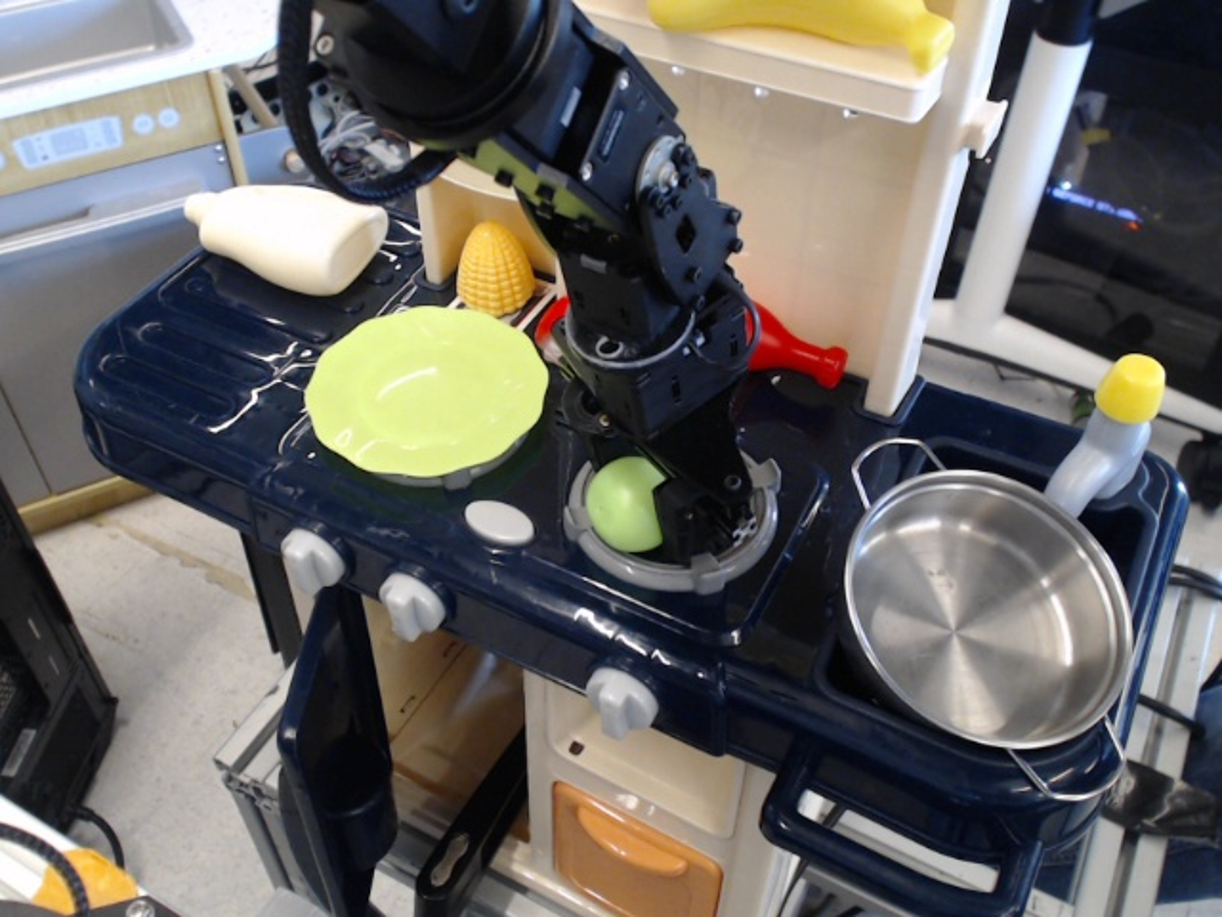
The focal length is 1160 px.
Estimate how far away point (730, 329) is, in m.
0.363
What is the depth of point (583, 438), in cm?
42.3
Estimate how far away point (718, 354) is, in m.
0.368
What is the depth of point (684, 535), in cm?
39.0
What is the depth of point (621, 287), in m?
0.322
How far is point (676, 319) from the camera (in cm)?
34.7
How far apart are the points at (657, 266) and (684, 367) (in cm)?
5.8
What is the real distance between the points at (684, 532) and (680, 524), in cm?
0.5
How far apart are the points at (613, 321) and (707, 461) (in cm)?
6.0
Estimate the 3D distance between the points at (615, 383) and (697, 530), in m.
0.063
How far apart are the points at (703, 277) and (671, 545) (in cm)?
11.2
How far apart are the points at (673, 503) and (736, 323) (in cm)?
6.3
